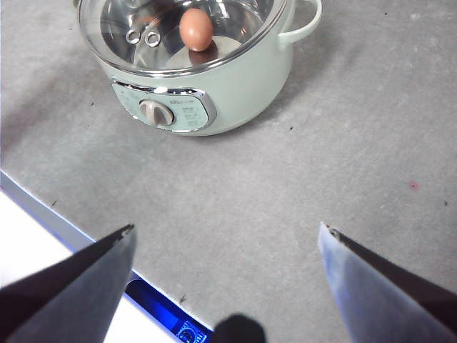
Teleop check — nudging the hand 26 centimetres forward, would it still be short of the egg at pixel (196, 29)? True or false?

True.

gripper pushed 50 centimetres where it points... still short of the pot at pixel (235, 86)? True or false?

False.

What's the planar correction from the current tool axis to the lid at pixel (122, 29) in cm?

Left: 13.6 centimetres, then up: 9.0 centimetres.

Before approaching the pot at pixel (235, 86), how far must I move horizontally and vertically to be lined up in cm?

Right: 0.3 centimetres, then up: 3.2 centimetres.

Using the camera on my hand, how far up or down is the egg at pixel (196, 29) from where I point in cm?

Up: 9.1 centimetres.

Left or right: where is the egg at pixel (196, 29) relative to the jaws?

Left.

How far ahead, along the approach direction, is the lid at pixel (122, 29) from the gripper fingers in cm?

About 31.7 centimetres.

